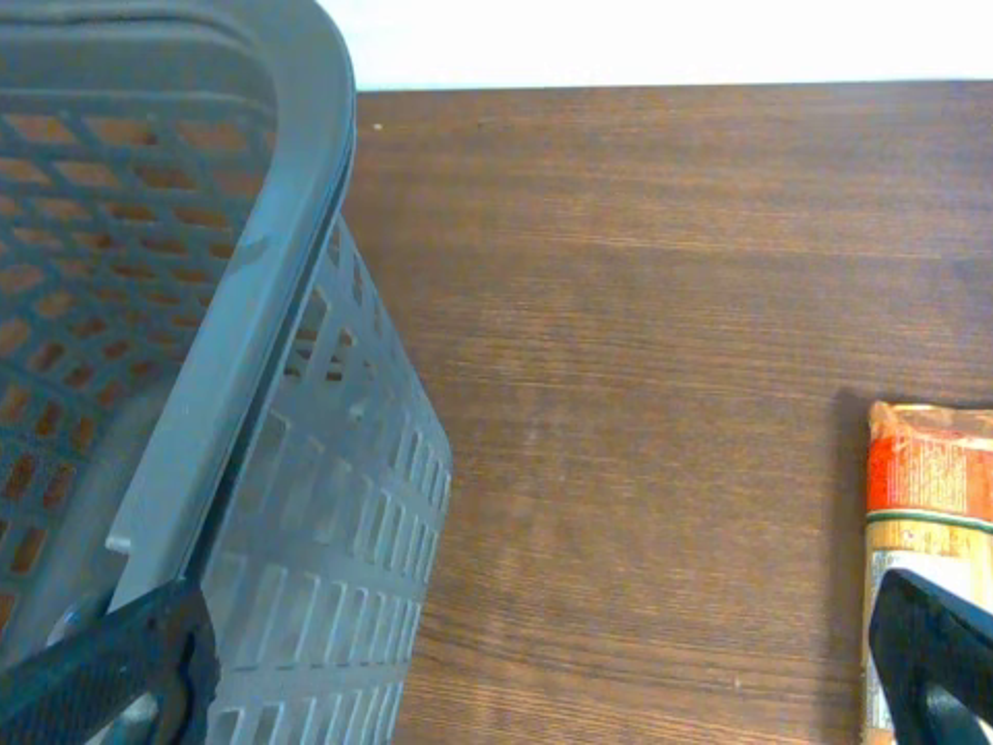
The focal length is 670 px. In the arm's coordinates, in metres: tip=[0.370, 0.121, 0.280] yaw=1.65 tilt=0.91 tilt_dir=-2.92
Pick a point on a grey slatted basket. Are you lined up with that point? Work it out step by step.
Grey slatted basket: pixel (73, 458)
Spot straight below the gripper: (637, 669)
Offset right in the picture ≈ -0.334 m
Offset up in the picture ≈ 0.113 m
Picture right, in the arm's axes = (cos(yaw), sin(yaw)) = (cos(1.65), sin(1.65)) = (-0.079, 0.997)
Picture up, in the arm's axes = (-sin(yaw), cos(yaw)) = (-0.997, -0.079)
Move = offset right * picture right + offset up * picture up = -0.334 * (-0.079, 0.997) + 0.113 * (-0.997, -0.079) = (-0.086, -0.342) m
New position = tip + move = (0.370, 0.121) + (-0.086, -0.342) = (0.284, -0.221) m
Length of the move = sqrt((-0.086)^2 + (-0.342)^2) = 0.353 m
Lined up (within 0.02 m)? 0.353 >= 0.02, so no
